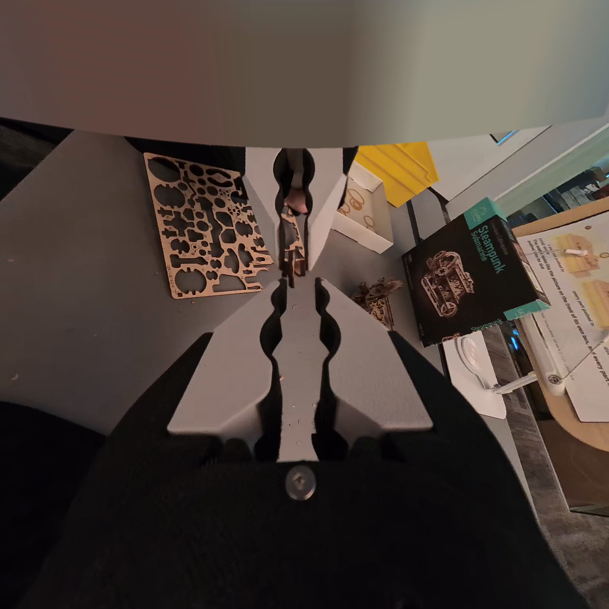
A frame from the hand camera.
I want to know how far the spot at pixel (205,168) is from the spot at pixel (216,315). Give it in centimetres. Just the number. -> 18.1
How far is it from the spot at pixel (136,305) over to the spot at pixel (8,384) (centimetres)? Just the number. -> 9.1
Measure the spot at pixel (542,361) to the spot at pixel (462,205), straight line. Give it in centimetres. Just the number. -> 343.7
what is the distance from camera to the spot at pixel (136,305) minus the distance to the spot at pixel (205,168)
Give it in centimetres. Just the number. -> -7.9
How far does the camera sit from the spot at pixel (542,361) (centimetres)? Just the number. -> 33.1
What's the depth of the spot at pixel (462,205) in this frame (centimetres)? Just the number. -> 309.1
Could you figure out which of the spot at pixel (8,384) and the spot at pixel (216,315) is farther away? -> spot at pixel (216,315)
